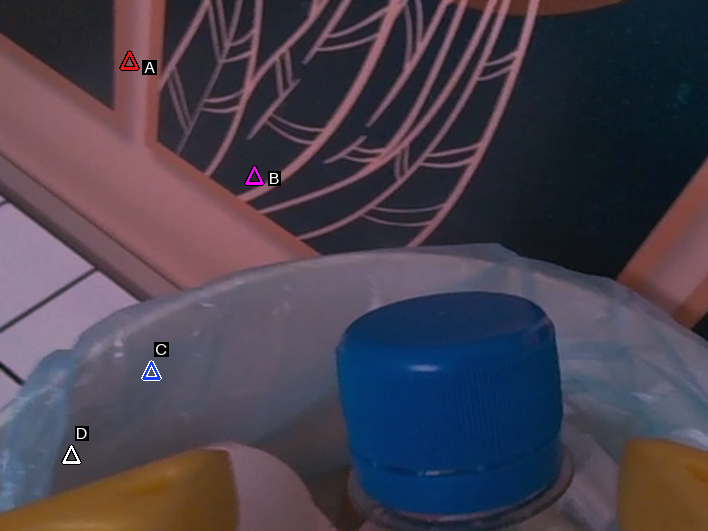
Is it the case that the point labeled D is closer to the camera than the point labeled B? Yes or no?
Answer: yes
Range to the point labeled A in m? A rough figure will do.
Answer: 0.46 m
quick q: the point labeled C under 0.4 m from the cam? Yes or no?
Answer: yes
